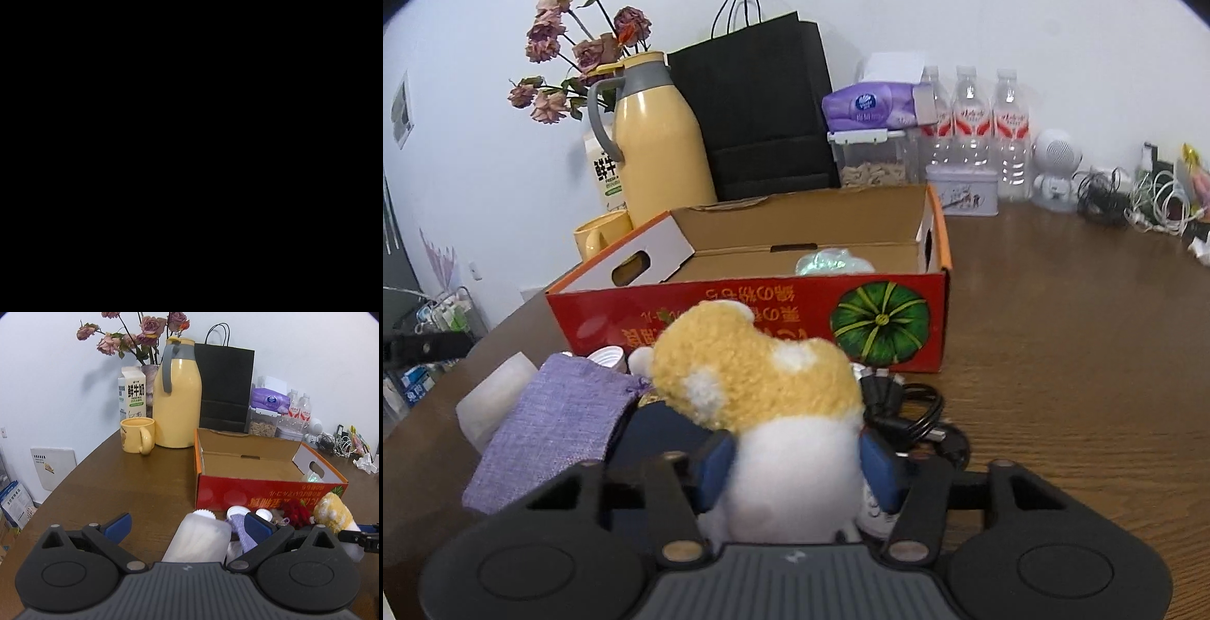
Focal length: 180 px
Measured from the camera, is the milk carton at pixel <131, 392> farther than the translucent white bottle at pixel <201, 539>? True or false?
true
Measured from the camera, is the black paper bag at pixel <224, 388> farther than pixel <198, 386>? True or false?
true
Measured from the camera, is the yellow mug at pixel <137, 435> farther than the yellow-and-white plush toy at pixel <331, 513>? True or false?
true
